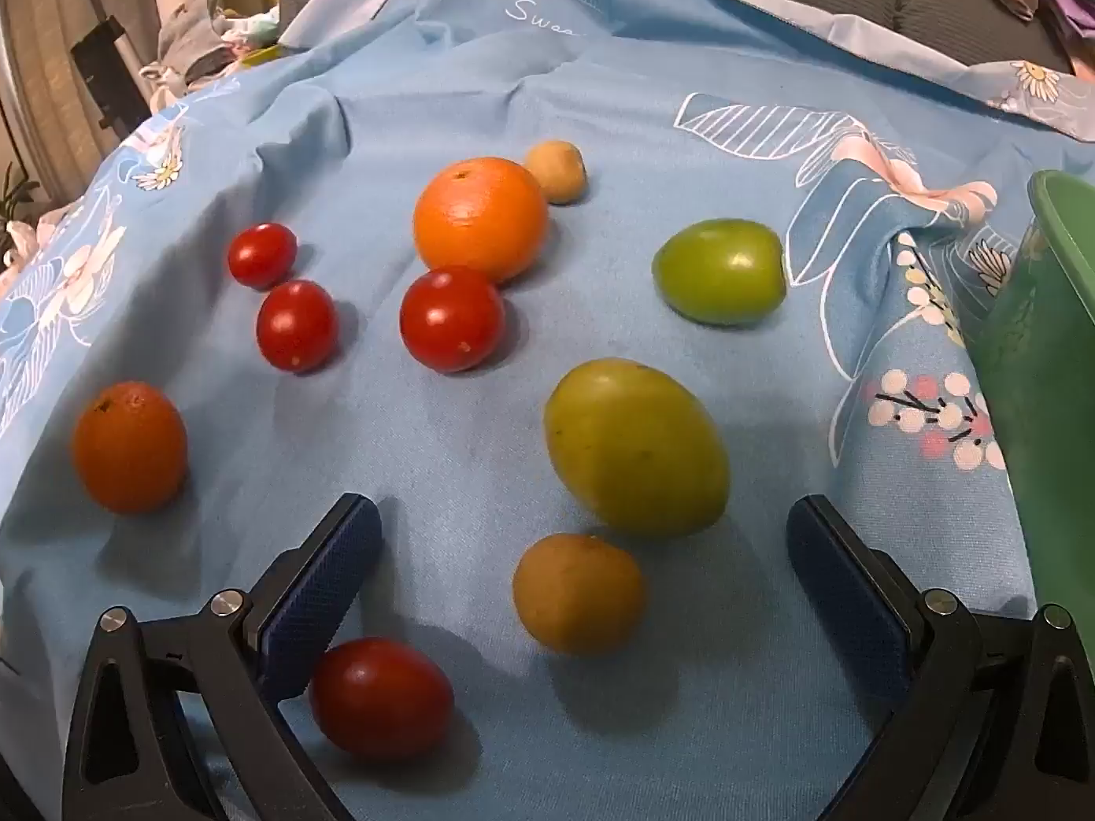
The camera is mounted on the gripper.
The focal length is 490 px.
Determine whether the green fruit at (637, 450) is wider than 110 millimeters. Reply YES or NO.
NO.
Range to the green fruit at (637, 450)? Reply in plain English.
From where the picture was taken, the green fruit at (637, 450) is about 95 millimeters away.
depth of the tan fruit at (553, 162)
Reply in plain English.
The range from the camera to the tan fruit at (553, 162) is 187 millimeters.
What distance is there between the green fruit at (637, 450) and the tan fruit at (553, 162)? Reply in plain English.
A straight line from the green fruit at (637, 450) to the tan fruit at (553, 162) would be 137 millimeters long.
